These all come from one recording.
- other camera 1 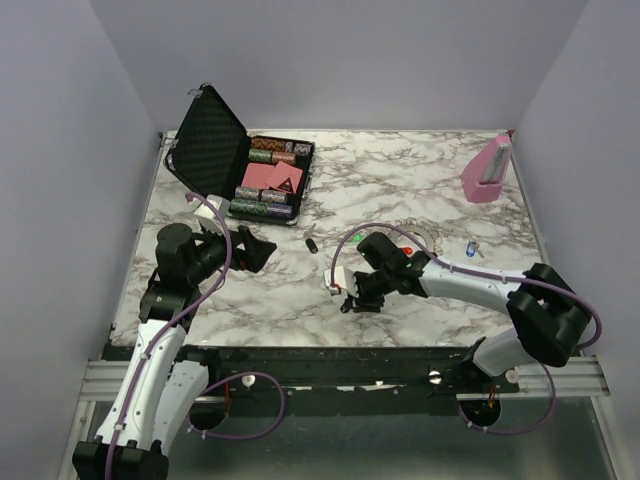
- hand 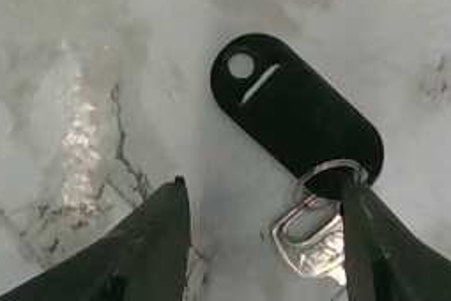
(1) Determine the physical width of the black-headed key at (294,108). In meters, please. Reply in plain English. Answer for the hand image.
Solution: The breadth of the black-headed key at (294,108) is about 0.022 m.
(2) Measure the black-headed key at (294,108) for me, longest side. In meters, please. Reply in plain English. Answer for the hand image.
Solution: At full length, the black-headed key at (294,108) measures close to 0.049 m.
